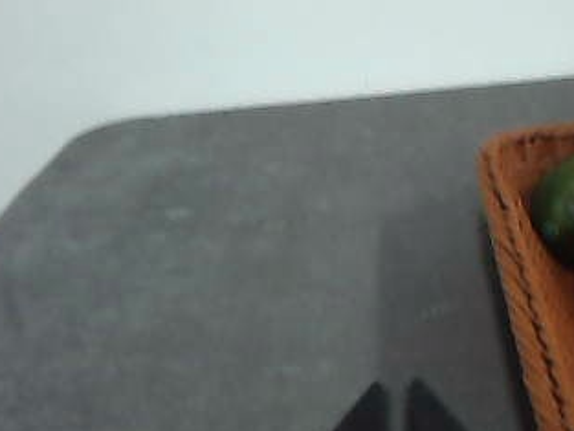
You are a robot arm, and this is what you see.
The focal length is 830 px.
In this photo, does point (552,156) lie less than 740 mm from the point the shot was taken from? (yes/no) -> yes
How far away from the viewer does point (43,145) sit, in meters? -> Point (43,145) sits 0.78 m from the camera.
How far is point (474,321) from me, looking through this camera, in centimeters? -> From the viewpoint of this photo, point (474,321) is 41 cm away.
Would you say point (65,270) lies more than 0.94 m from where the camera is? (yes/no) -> no
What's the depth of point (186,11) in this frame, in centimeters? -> Point (186,11) is at a depth of 72 cm.
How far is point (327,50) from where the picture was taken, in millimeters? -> Along the camera's viewing axis, point (327,50) is 724 mm out.
